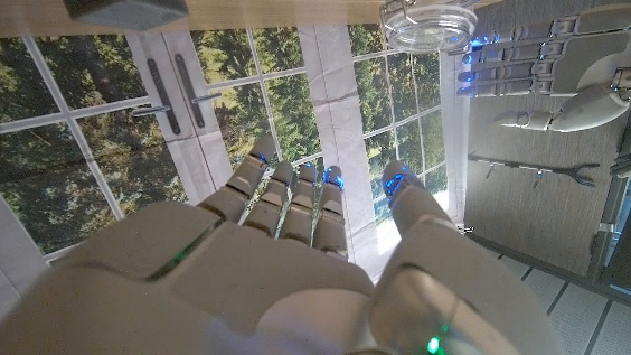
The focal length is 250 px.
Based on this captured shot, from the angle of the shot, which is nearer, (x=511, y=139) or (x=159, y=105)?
(x=159, y=105)

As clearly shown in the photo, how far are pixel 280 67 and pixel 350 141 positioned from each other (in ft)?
0.881

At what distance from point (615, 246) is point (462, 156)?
1.251m

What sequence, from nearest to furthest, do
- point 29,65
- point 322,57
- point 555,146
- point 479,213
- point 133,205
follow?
point 29,65, point 133,205, point 322,57, point 555,146, point 479,213

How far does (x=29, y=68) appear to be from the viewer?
0.389m

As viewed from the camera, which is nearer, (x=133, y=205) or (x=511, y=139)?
(x=133, y=205)

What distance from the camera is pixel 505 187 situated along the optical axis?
1.842m

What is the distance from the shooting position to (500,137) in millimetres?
1787

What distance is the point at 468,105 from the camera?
3.282 ft

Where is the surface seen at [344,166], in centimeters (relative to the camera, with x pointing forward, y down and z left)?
(72.5, -2.9, -8.4)

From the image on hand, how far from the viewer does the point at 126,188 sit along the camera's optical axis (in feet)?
1.571

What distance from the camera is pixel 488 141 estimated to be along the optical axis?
1875 mm

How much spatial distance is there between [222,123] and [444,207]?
91.6 centimetres

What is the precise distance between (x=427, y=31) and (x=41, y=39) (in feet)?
1.774

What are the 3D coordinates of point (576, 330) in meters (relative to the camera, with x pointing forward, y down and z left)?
(1.348, 0.794, -1.464)

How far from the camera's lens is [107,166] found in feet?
1.500

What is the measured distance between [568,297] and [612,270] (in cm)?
26.8

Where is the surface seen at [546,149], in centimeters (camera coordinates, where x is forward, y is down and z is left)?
(156.5, -16.5, -148.2)

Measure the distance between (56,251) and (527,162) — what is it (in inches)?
89.58

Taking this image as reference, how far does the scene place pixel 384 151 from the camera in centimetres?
80.1

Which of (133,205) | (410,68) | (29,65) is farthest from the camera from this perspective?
(410,68)

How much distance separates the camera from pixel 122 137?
46.0cm

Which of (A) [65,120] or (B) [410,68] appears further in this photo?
(B) [410,68]
